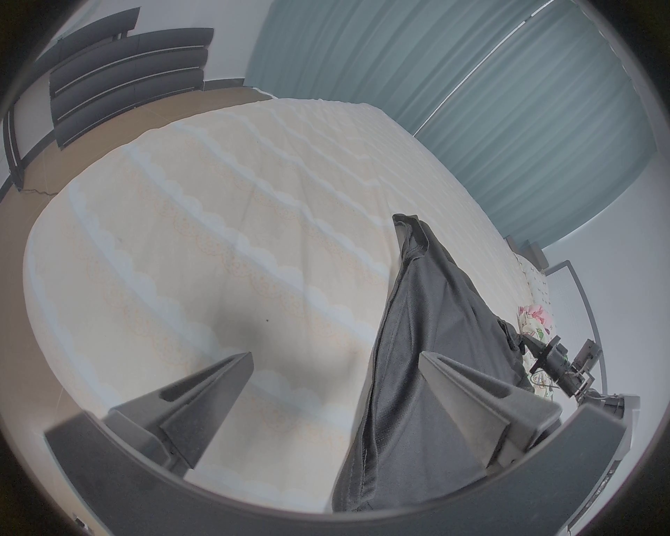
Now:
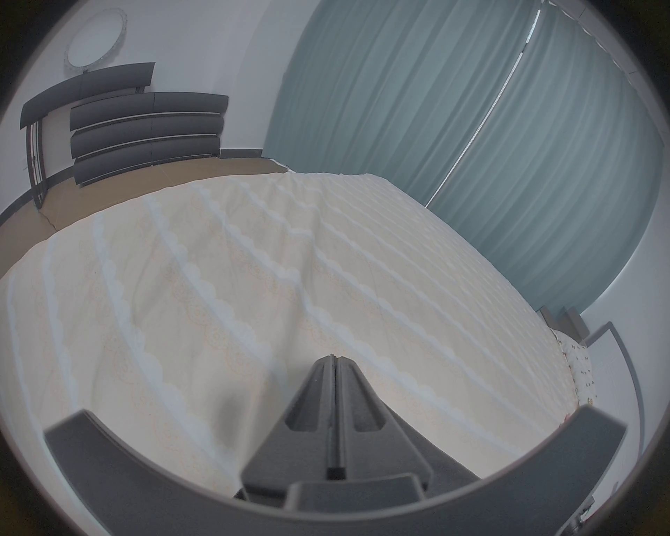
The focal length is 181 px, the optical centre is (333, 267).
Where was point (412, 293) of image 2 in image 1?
[417, 181]
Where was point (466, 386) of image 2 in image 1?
[451, 229]
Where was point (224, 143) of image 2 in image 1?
[207, 75]
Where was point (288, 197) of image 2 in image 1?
[335, 117]
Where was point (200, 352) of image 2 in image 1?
[347, 180]
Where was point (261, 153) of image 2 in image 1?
[243, 82]
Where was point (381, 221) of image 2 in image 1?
[390, 140]
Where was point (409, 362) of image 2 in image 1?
[423, 206]
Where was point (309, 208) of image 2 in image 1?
[350, 126]
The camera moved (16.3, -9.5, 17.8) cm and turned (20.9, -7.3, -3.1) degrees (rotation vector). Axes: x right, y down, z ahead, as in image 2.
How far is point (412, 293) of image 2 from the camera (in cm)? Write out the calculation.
Match in image 1: (417, 181)
Lens distortion: too large to triangulate
Estimated depth ~ 26.9 cm
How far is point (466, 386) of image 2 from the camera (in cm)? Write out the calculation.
Match in image 1: (451, 229)
Lens distortion: too large to triangulate
Estimated depth ~ 17.9 cm
